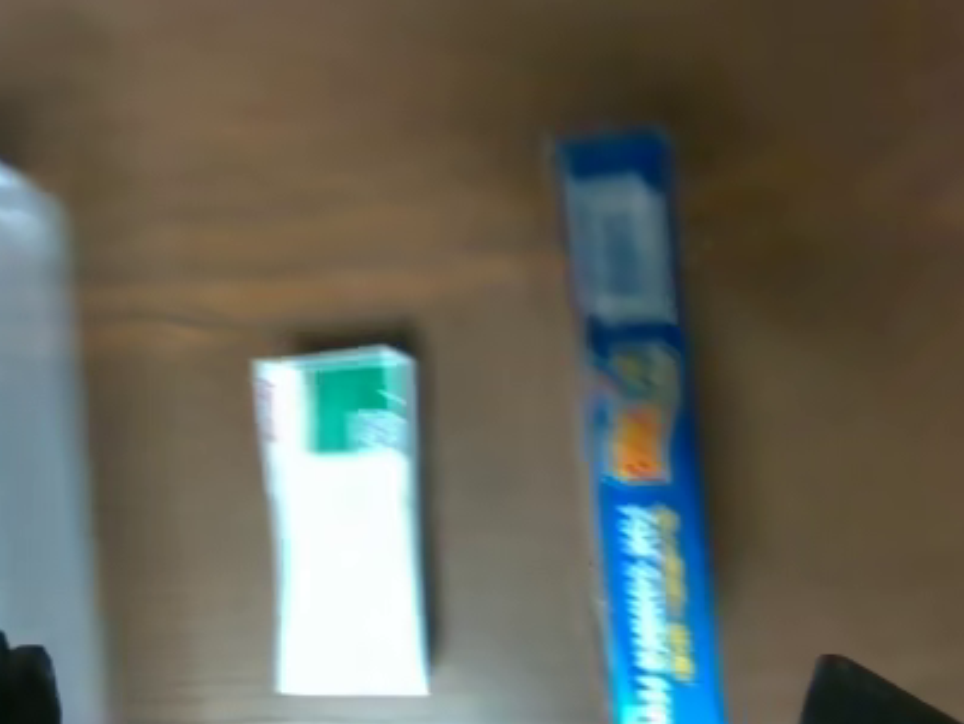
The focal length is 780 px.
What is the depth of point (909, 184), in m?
0.28
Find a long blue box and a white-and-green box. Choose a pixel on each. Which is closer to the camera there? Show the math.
Long blue box: at (647, 470), depth ≈ 18.7 cm
White-and-green box: at (347, 518), depth ≈ 27.6 cm
Depths: 18.7 < 27.6
Closer to the camera: long blue box
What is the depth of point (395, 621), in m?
0.27
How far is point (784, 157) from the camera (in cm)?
28.2
